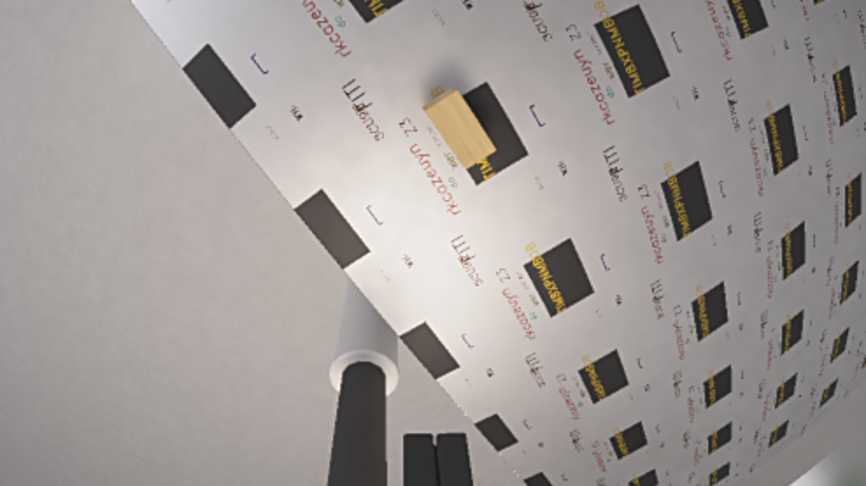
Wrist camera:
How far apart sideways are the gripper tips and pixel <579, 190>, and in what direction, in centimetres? 18.8 centimeters right.
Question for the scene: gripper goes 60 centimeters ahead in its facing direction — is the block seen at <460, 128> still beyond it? No.
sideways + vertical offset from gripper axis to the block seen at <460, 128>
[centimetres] 4.1 centimeters right, then 5.8 centimeters up.
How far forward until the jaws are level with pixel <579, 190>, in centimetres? Roughly 34.2 centimeters.
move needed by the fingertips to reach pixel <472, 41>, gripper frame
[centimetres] 5.8 centimeters right, then 14.3 centimeters up, then 34.1 centimeters forward.
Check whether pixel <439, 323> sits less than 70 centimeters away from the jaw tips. Yes.
